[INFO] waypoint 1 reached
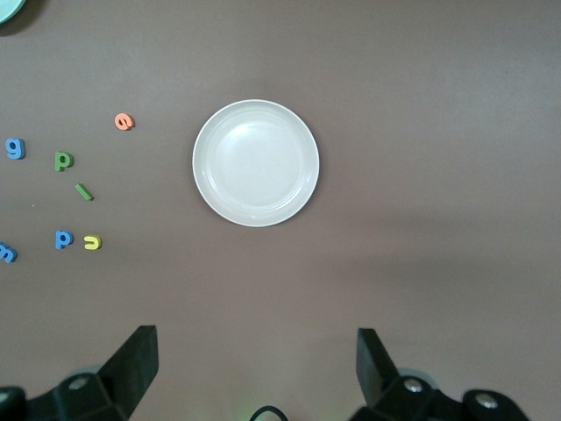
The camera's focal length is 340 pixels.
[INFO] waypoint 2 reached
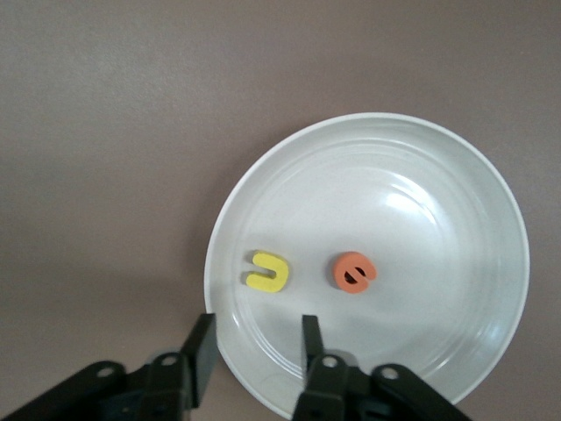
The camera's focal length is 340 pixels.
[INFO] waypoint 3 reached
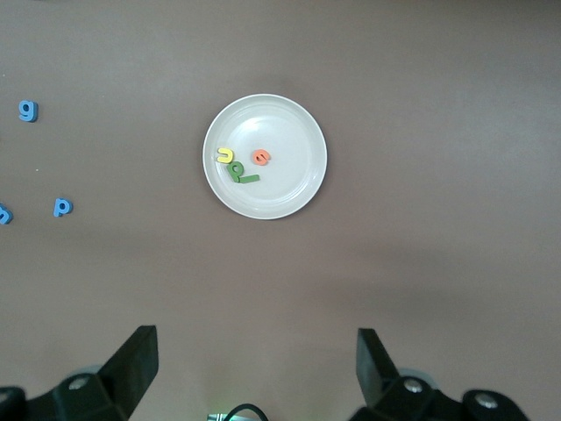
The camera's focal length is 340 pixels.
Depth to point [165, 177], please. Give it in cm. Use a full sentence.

The estimated depth of point [165, 177] from the camera is 57.7 centimeters.

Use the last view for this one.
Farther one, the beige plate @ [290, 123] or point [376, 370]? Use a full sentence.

Ranking the beige plate @ [290, 123] and point [376, 370] by depth, the farther comes out as the beige plate @ [290, 123].

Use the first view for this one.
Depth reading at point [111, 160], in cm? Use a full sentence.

The distance from the camera to point [111, 160] is 55.9 centimeters.

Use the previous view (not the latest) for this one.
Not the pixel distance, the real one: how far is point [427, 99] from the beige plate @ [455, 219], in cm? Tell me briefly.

Straight-line distance, point [427, 99] to the beige plate @ [455, 219]: 8.0 centimeters.

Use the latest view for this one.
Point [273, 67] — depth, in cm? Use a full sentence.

The range from the camera to point [273, 67] is 53.9 centimeters.

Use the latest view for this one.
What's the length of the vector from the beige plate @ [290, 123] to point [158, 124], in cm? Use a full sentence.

The actual distance between the beige plate @ [290, 123] and point [158, 124] is close to 21.9 centimeters.

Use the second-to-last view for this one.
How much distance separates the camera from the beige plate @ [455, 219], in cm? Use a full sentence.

The beige plate @ [455, 219] lies at roughly 21.8 centimeters from the camera.

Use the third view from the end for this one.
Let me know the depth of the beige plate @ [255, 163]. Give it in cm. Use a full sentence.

The z-distance from the camera to the beige plate @ [255, 163] is 55.1 centimeters.

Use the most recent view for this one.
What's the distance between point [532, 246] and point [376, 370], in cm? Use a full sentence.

Taking depth into account, point [532, 246] and point [376, 370] are 62.2 centimeters apart.

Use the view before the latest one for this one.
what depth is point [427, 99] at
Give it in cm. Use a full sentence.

Along the camera's viewing axis, point [427, 99] is 21.8 centimeters out.

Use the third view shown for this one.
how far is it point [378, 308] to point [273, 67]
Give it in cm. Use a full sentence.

Point [378, 308] and point [273, 67] sit about 45.2 centimeters from each other.

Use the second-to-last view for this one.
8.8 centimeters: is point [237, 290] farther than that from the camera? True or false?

True

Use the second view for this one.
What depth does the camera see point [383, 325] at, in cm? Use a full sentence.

From where the picture was taken, point [383, 325] is about 22.7 centimeters away.

